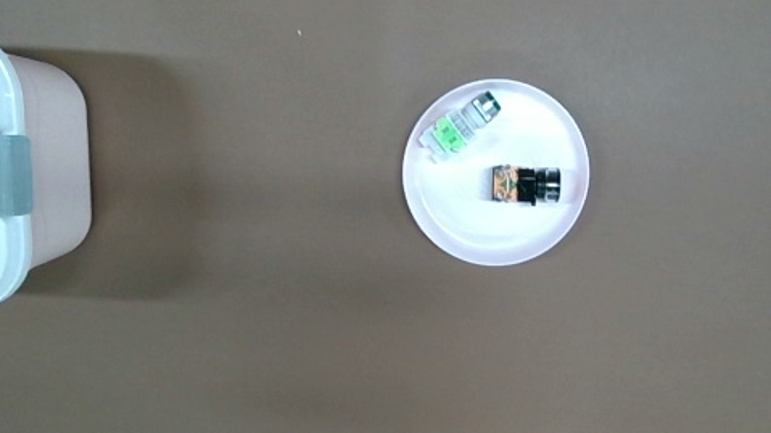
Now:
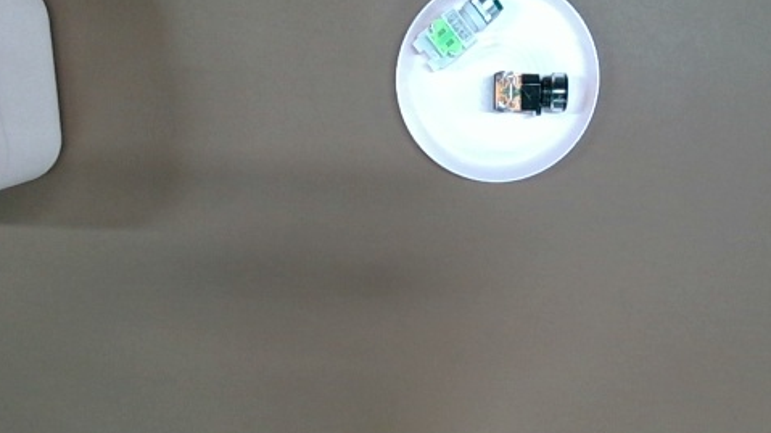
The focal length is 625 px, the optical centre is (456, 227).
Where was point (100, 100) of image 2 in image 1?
[129, 182]
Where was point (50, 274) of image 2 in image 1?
[72, 341]
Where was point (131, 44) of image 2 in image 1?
[160, 132]
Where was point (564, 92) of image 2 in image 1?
[557, 185]
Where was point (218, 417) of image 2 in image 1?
out of view
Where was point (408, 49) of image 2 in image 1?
[414, 143]
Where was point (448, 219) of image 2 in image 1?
[448, 298]
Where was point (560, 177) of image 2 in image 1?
[553, 261]
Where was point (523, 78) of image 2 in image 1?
[520, 172]
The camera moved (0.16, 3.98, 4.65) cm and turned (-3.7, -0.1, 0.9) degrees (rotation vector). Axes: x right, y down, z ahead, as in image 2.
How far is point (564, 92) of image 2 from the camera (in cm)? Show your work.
Same point in image 1: (557, 185)
Lens distortion: small
Corrected for the turn = (557, 185) rotated by (3.7, 0.1, -0.9) degrees = (558, 143)
Shift in y = 143 - 92 = 51 px
Pixels from centre = 143 - 227 = -84 px
Depth = (focal length × move down - pixels from centre × move ahead) / shift = (625 × 3.98 - (-84) × 4.65) / 51 = (2487.5 - (-390.6)) / 51 = 2878.1 / 51 = 56.4 cm
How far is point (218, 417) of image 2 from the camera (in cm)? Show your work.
Same point in image 1: out of view, so can't triangulate
Depth ≈ 66.9 cm
